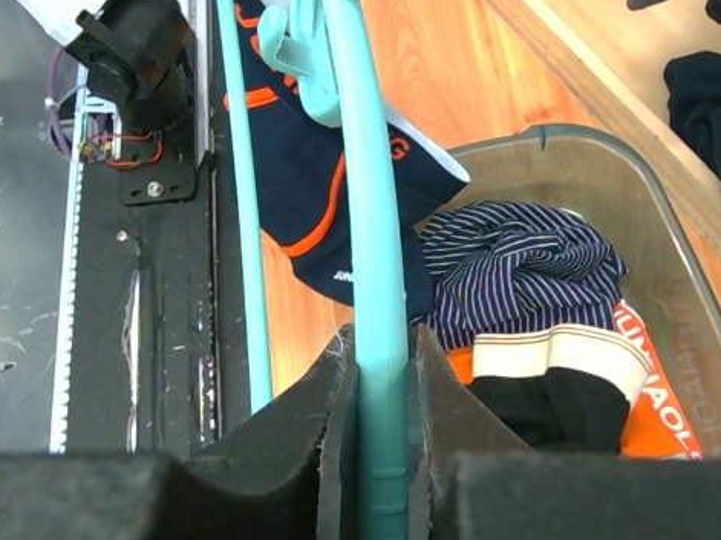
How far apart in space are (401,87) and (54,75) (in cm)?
34.9

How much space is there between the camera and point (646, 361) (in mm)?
429

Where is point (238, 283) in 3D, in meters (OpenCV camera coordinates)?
(-0.107, 0.012, 0.595)

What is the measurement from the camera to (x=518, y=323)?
516 mm

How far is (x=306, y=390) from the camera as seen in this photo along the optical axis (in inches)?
4.07

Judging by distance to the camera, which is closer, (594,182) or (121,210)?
(594,182)

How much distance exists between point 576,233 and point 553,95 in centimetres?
16.9

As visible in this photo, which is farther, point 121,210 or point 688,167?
point 121,210

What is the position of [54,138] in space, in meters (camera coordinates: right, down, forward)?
(-0.292, -0.127, 0.653)

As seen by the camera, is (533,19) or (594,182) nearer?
(594,182)

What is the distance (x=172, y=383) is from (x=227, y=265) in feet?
0.370

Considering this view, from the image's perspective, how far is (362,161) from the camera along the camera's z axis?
5.13 inches

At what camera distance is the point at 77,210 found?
2.033 feet

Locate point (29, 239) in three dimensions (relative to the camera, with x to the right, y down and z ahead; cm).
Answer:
(-29.4, -2.8, 61.3)

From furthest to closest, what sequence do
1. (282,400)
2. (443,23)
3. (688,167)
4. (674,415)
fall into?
(443,23)
(688,167)
(674,415)
(282,400)

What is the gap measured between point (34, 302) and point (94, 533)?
2.017 ft

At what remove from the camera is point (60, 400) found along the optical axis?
555 millimetres

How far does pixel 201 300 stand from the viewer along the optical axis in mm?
584

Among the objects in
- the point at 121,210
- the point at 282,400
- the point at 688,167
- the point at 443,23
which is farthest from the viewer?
the point at 443,23

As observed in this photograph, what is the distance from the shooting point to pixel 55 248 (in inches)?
23.93

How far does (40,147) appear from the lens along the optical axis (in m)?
0.650

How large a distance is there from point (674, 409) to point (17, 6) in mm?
756

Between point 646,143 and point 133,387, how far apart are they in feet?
1.603
